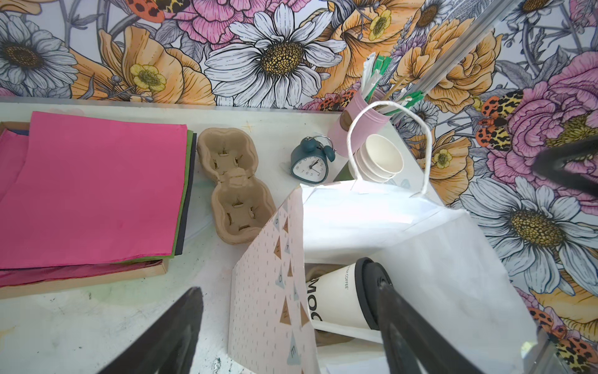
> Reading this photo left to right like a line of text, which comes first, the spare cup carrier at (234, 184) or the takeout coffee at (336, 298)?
the spare cup carrier
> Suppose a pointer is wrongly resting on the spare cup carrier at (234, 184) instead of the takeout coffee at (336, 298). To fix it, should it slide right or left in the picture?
right
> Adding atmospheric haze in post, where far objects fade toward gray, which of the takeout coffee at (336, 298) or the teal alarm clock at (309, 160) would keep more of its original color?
the takeout coffee
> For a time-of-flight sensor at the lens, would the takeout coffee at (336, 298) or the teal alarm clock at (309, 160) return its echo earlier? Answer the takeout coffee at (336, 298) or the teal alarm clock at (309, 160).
the takeout coffee
